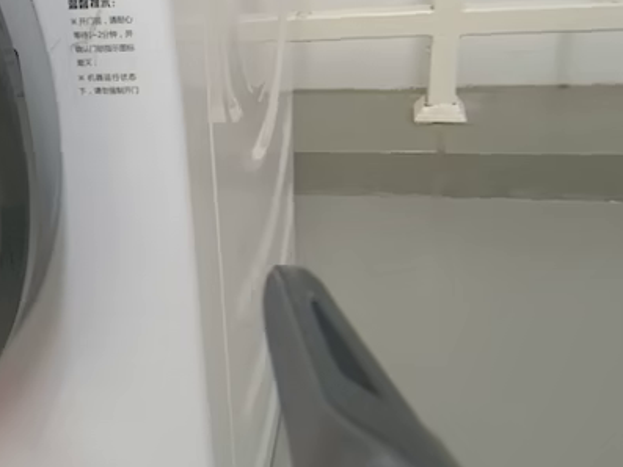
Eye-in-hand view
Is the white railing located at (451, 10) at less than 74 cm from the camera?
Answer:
no
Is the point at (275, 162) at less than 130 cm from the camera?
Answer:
yes
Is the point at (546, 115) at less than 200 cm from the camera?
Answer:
yes
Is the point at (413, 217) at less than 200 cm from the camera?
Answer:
yes
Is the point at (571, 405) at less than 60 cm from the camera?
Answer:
no
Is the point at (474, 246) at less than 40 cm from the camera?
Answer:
no
